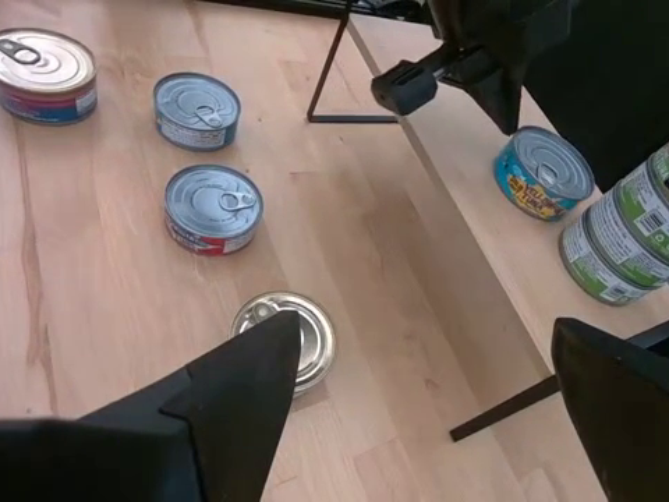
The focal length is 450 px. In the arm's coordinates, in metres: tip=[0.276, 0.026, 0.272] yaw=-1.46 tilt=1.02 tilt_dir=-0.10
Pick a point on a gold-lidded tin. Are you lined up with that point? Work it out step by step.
Gold-lidded tin: at (280, 300)
Where the gripper would land, going straight down: (276, 493)
Error right in the image ≈ -0.022 m
Error up in the image ≈ 0.136 m
Image right, in the arm's axes = (cos(yaw), sin(yaw)) = (cos(-1.46), sin(-1.46)) = (0.111, -0.994)
Image up, in the arm's axes = (-sin(yaw), cos(yaw)) = (0.994, 0.111)
Move = error right * image right + error up * image up = -0.022 * (0.111, -0.994) + 0.136 * (0.994, 0.111) = (0.133, 0.037) m
New position = tip + move = (0.276, 0.026) + (0.133, 0.037) = (0.409, 0.063) m
Distance to move = sqrt(0.133^2 + 0.037^2) = 0.138 m
Lined up (within 0.02 m)? 0.138 >= 0.02, so no
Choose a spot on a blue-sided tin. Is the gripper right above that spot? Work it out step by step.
Blue-sided tin: at (541, 168)
Where the gripper would land, going straight down: (276, 493)
Error right in the image ≈ 0.165 m
Error up in the image ≈ 0.232 m
Image right, in the arm's axes = (cos(yaw), sin(yaw)) = (cos(-1.46), sin(-1.46)) = (0.111, -0.994)
Image up, in the arm's axes = (-sin(yaw), cos(yaw)) = (0.994, 0.111)
Move = error right * image right + error up * image up = 0.165 * (0.111, -0.994) + 0.232 * (0.994, 0.111) = (0.249, -0.138) m
New position = tip + move = (0.276, 0.026) + (0.249, -0.138) = (0.525, -0.112) m
Distance to move = sqrt(0.249^2 + (-0.138)^2) = 0.285 m
Lined up (within 0.02 m)? 0.285 >= 0.02, so no
